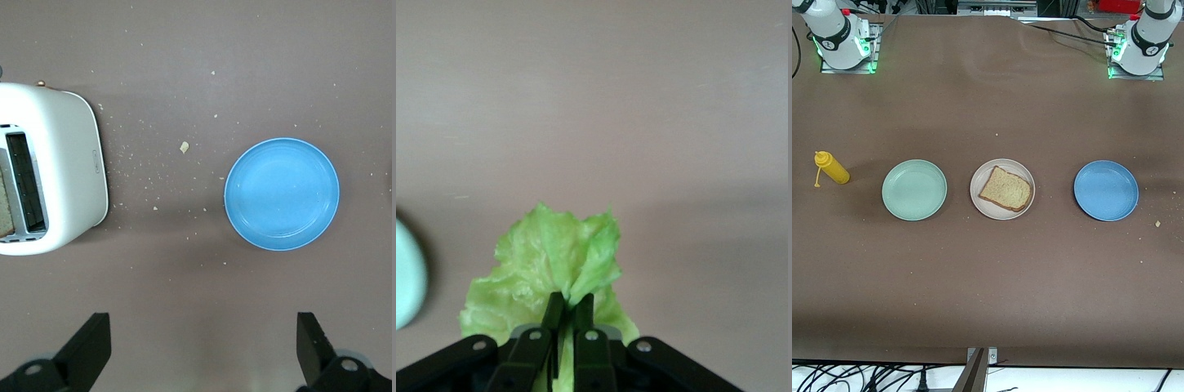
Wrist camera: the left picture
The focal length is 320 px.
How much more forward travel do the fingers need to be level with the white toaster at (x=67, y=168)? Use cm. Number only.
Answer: 26.1
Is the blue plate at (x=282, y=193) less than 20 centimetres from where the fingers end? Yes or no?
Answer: no
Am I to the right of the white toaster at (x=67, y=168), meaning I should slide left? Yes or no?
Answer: yes
